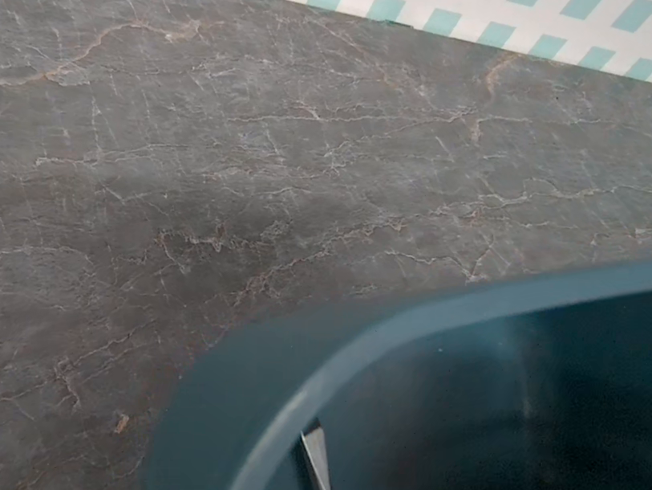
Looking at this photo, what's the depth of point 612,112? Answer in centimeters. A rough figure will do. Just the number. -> 57
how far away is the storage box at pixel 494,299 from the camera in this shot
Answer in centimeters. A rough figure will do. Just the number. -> 10
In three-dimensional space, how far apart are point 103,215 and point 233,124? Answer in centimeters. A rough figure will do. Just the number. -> 12
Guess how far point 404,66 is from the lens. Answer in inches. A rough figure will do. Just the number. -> 19
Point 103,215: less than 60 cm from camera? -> yes
